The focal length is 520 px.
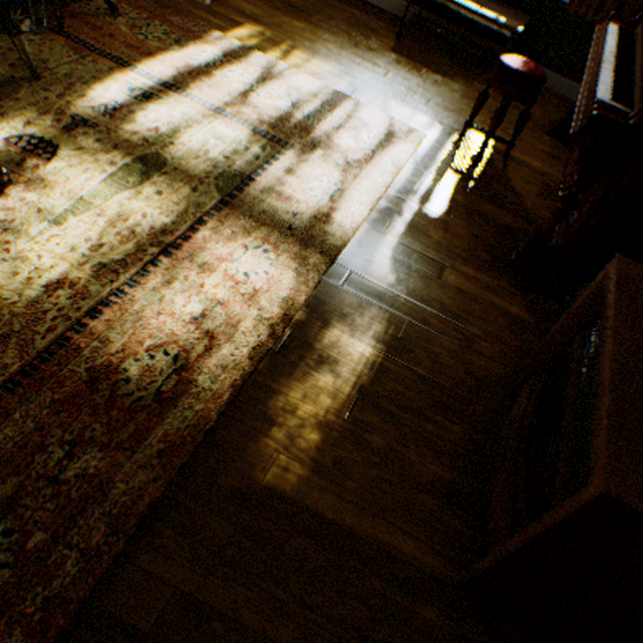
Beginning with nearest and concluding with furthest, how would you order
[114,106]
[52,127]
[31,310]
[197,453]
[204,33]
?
[197,453] < [31,310] < [52,127] < [114,106] < [204,33]

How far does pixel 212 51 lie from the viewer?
4302 millimetres

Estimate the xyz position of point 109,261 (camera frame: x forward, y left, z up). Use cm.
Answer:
(260, 101, 28)

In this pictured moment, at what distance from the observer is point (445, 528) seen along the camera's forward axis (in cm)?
210

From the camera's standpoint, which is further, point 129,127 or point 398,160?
point 398,160

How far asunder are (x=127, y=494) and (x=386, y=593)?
3.33ft

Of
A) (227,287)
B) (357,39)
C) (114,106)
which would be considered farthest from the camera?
(357,39)

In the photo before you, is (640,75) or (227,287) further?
(640,75)

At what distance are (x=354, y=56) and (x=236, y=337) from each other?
12.2 ft

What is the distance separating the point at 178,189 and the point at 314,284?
980 mm

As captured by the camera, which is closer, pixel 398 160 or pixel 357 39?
pixel 398 160

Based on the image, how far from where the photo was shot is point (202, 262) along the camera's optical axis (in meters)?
2.74

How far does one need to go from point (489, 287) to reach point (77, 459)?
2440mm

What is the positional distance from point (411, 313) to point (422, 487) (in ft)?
3.42

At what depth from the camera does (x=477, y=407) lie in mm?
2565

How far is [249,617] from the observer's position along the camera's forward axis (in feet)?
5.70

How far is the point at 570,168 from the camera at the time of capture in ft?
14.7

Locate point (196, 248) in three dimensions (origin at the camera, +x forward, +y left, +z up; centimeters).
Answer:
(280, 65, 38)

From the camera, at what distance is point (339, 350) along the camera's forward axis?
2605mm

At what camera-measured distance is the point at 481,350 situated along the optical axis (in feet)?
9.31

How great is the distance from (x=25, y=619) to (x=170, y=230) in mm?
1859

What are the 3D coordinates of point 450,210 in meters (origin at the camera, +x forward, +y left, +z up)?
(3.70, -0.92, 0.78)

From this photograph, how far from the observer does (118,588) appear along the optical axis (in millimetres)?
1720
